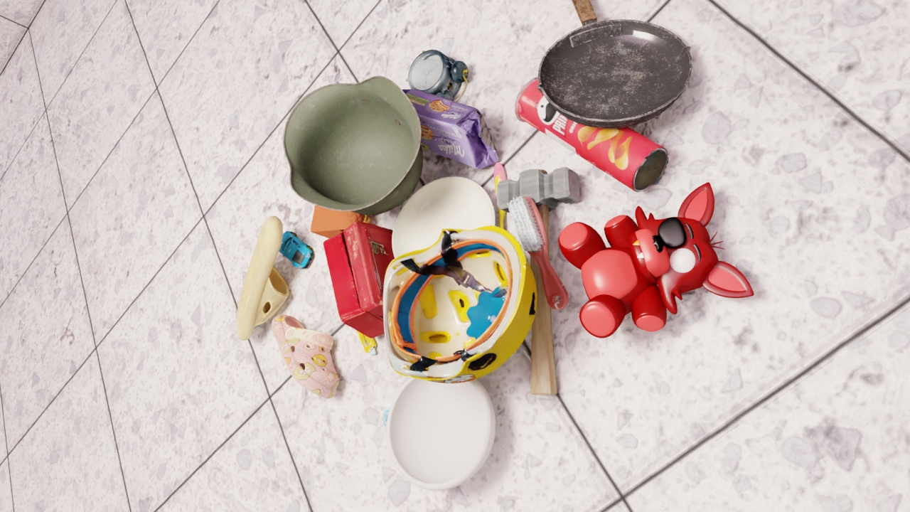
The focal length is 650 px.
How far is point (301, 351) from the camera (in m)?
1.113
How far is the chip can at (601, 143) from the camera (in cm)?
91.9
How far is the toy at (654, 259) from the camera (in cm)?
81.2
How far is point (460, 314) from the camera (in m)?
0.833
